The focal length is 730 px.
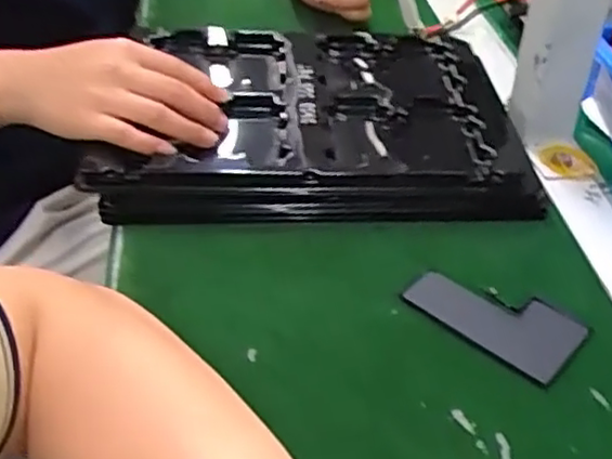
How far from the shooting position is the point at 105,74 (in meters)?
0.49

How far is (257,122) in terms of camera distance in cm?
53.6

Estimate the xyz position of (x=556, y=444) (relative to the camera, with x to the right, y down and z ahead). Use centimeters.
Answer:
(12.4, 10.6, 35.4)

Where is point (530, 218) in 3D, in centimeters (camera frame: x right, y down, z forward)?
(14.9, -0.8, 47.6)

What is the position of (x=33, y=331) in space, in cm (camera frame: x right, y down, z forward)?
(-11.2, 4.2, 30.4)

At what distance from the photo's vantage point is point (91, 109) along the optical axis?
18.92 inches

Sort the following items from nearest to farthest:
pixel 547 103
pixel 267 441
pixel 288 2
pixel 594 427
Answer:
pixel 267 441
pixel 594 427
pixel 547 103
pixel 288 2

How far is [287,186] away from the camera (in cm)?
46.2

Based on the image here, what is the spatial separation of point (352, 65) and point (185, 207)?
0.749 ft

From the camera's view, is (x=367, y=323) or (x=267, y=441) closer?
(x=267, y=441)

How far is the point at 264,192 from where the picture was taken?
1.516ft

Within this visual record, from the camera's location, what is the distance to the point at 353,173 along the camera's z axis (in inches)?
18.13

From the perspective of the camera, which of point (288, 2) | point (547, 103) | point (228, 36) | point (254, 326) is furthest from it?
point (288, 2)

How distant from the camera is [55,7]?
70.9 cm

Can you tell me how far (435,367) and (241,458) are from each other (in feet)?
0.44

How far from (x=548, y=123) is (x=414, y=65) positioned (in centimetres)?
13.3

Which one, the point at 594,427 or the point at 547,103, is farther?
the point at 547,103

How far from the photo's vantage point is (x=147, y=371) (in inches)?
12.22

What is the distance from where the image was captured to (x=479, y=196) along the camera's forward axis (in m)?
0.47

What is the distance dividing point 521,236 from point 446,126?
0.342ft

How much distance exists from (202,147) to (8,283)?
0.666ft

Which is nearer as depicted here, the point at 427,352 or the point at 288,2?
the point at 427,352

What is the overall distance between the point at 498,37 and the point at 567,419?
0.45 m
